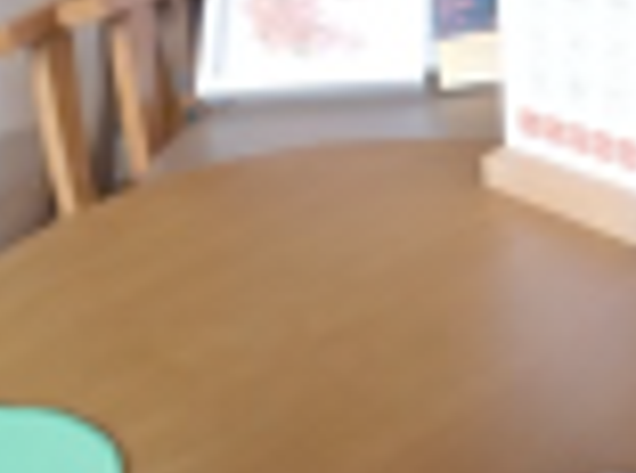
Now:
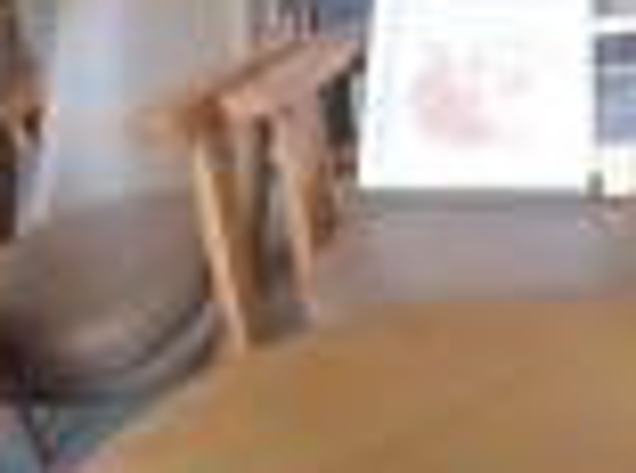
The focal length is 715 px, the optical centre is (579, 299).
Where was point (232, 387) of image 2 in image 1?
[26, 256]
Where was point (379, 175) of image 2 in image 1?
[216, 82]
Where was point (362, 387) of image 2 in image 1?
[139, 242]
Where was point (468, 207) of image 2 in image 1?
[301, 107]
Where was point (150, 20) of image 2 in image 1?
out of view
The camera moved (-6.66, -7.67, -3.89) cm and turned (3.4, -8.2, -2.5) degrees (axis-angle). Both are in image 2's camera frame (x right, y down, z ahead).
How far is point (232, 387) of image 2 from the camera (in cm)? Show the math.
Match in image 1: (26, 256)
Lens distortion: too large to triangulate
Depth ≈ 43.8 cm
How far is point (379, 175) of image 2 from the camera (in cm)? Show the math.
Match in image 1: (216, 82)
Lens distortion: too large to triangulate
Depth ≈ 88.3 cm
